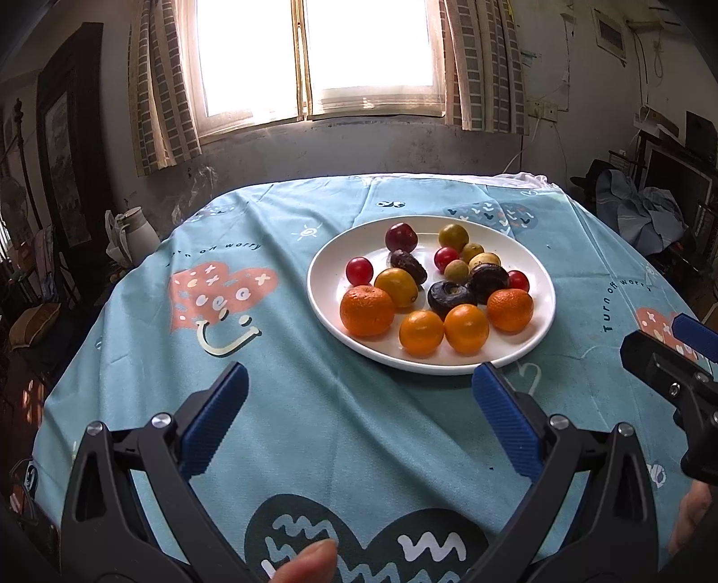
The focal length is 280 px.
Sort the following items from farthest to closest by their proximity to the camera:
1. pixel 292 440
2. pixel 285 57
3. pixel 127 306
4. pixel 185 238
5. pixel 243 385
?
pixel 285 57 > pixel 185 238 > pixel 127 306 > pixel 292 440 > pixel 243 385

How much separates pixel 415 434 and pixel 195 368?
19.7 centimetres

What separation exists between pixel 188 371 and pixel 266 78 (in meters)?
1.105

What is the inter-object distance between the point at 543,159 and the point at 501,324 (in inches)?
46.78

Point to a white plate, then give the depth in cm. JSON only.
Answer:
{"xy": [535, 341], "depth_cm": 17.9}

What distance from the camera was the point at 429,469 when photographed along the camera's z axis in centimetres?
14.5

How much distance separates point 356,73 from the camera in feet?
2.745

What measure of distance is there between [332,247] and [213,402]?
0.840ft

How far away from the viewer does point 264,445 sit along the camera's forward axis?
0.540ft

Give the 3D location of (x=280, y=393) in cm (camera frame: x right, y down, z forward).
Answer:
(-6.2, 8.6, 20.0)

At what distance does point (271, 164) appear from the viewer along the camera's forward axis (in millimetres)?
1022

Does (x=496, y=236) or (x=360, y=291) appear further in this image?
(x=496, y=236)

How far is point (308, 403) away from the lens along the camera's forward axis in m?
0.194

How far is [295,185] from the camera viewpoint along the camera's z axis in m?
0.625

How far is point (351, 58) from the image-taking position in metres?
0.800

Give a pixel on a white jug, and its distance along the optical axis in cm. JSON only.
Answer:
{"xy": [139, 230], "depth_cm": 71.6}

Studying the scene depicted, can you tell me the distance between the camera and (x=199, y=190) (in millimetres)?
951

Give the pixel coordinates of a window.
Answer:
(313, 58)

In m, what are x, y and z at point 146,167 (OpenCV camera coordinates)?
(-0.855, -0.471, 0.789)

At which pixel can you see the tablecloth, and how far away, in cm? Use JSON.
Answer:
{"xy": [269, 425], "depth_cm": 17.8}

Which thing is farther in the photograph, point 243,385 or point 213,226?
point 213,226
